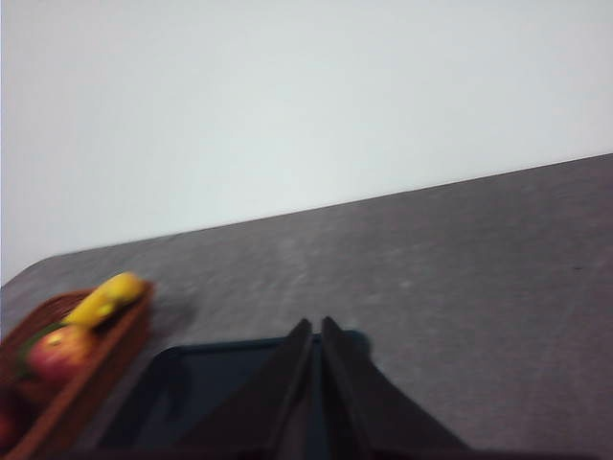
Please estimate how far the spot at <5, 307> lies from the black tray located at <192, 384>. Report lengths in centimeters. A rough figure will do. I get 55 cm.
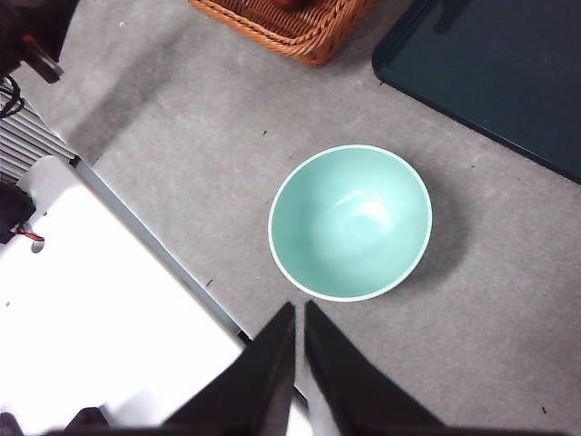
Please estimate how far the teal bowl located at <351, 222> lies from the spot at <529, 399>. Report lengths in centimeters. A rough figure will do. I get 18 cm.
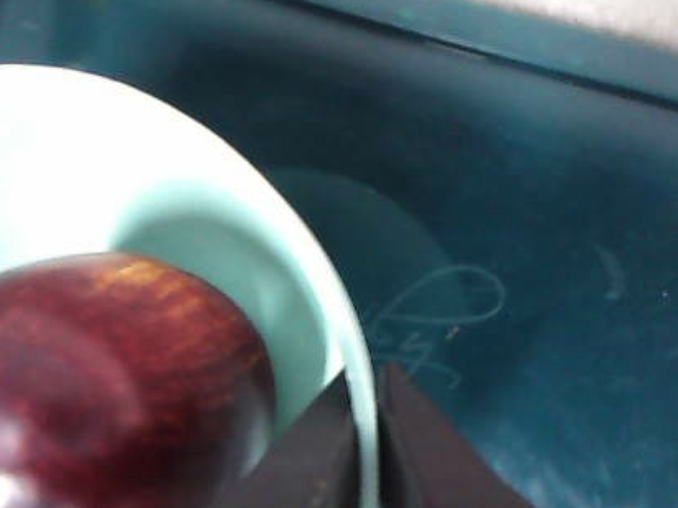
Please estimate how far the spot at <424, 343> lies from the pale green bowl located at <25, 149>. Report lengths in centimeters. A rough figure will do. I get 9 cm.
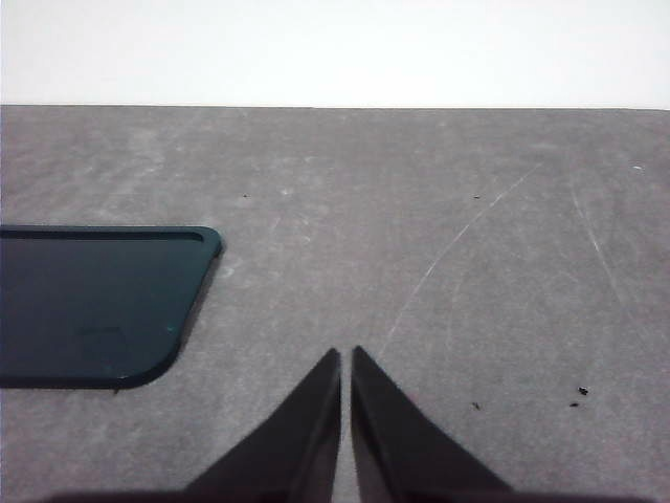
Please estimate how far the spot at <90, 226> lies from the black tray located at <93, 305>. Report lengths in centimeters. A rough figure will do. I get 11 cm.
